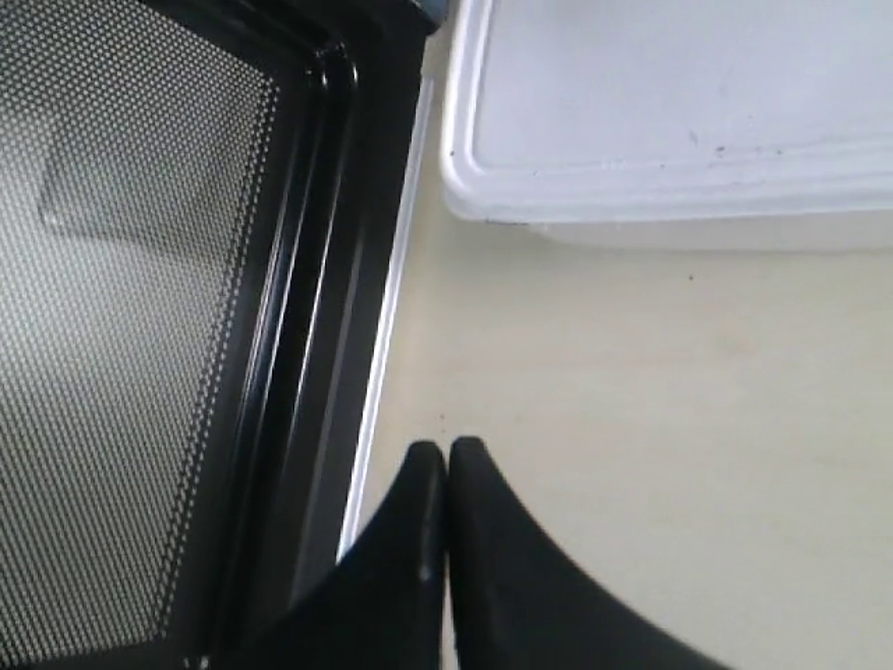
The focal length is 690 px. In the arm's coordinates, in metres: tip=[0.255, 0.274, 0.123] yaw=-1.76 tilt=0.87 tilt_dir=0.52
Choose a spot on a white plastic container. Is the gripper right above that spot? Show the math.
White plastic container: pixel (634, 122)
Going straight down, the gripper lands at: (699, 500)
Error right in the image ≈ 0.008 m, after correcting for the viewing angle (in raw pixels, the point is left of the landing spot)
Error up in the image ≈ 0.106 m
Image right, in the arm's axes = (cos(yaw), sin(yaw)) = (cos(-1.76), sin(-1.76)) = (-0.188, -0.982)
Image up, in the arm's axes = (-sin(yaw), cos(yaw)) = (0.982, -0.188)
Move = error right · image right + error up · image up = 0.008 · (-0.188, -0.982) + 0.106 · (0.982, -0.188) = (0.103, -0.028) m
Goal = tip + move = (0.255, 0.274) + (0.103, -0.028) = (0.358, 0.246) m
Length of the move = √(0.103² + (-0.028)²) = 0.107 m
Lined up (within 0.02 m)? 0.107 ≥ 0.02, so no
